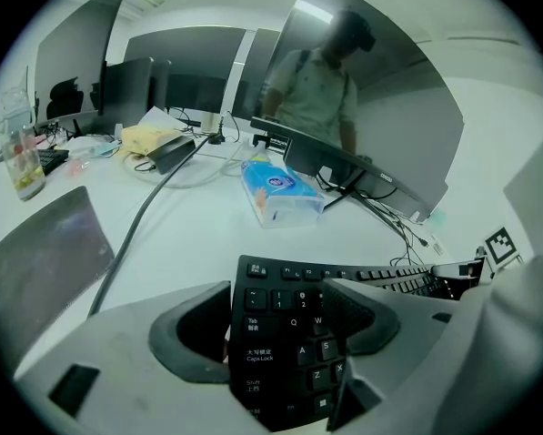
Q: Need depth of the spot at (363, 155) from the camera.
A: It's roughly 21.7cm from the lens.
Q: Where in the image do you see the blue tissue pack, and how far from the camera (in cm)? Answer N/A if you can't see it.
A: (279, 191), 16.2cm
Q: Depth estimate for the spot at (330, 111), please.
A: Its depth is about 17.5cm.
